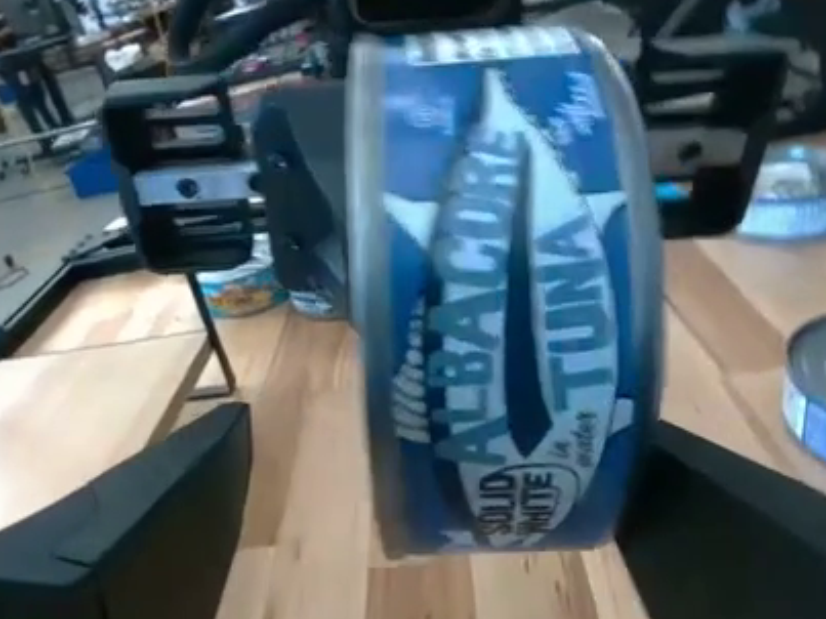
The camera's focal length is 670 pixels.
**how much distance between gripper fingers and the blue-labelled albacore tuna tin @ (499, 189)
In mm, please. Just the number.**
51

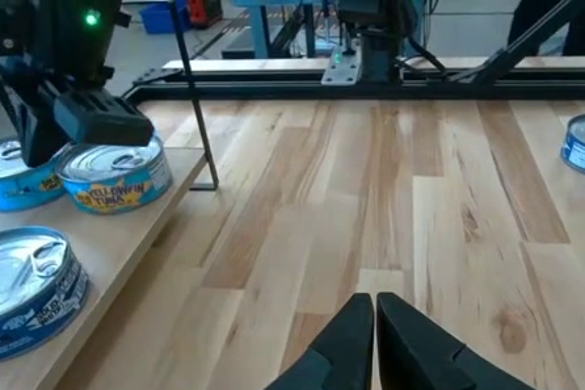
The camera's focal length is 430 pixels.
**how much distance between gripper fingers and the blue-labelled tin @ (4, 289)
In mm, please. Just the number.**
240

